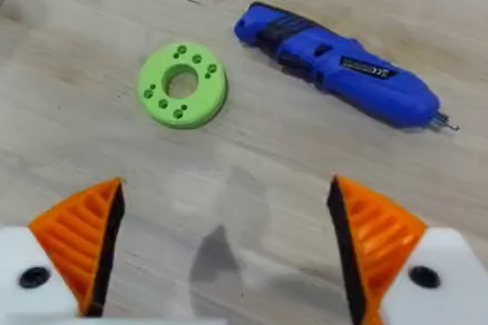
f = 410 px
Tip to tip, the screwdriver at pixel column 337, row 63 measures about 23.3 cm.
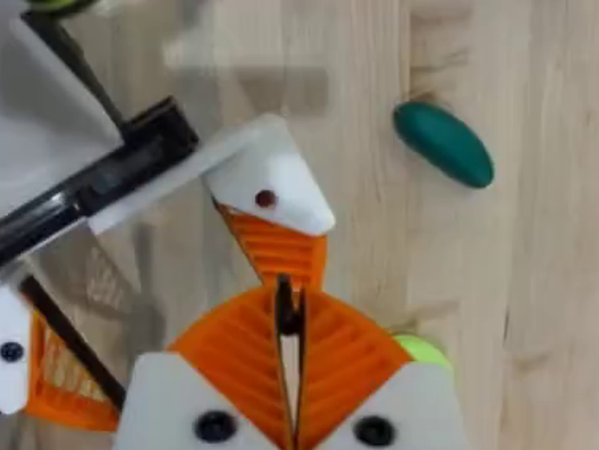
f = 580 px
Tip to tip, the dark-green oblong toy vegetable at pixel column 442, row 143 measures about 9.0 cm.
